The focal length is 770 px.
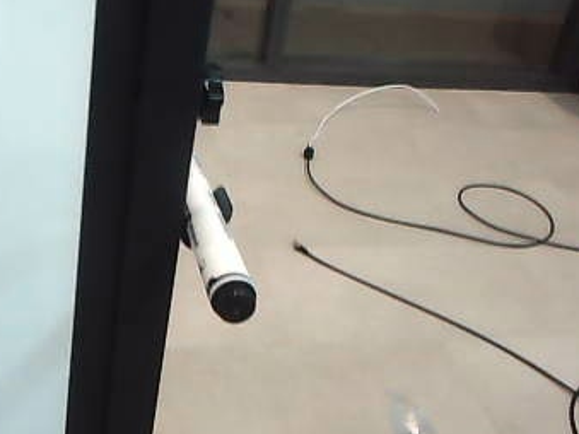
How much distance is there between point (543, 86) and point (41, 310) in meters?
2.695

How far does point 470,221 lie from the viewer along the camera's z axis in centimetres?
200.8

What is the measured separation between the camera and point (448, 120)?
8.252ft

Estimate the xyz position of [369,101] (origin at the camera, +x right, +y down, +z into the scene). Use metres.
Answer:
(0.259, -0.372, 2.523)

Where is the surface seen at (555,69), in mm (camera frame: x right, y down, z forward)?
(903, -508, 2739)

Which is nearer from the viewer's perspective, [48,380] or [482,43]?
[48,380]

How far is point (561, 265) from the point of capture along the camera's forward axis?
1.913 metres

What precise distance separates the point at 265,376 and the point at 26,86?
1193 mm

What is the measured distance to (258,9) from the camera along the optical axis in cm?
233.4

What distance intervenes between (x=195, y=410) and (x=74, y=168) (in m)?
1.083

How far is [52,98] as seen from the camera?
0.841 feet

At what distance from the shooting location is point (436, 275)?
177.1cm

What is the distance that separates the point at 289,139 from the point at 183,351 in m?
0.929

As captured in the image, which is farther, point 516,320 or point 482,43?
point 482,43

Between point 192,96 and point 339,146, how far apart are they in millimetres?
1982

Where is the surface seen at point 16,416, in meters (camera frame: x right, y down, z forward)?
(-0.116, 0.085, 0.330)

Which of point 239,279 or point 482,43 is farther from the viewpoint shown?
point 482,43

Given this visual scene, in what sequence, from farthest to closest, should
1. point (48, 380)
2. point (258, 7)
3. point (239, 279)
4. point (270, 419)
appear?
point (258, 7)
point (270, 419)
point (48, 380)
point (239, 279)

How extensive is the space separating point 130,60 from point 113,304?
104 mm

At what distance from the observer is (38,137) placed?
0.263 meters

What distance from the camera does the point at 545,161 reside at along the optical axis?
238.2 cm

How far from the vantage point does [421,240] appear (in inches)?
74.18

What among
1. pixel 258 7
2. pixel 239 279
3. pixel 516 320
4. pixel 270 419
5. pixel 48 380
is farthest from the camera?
pixel 258 7
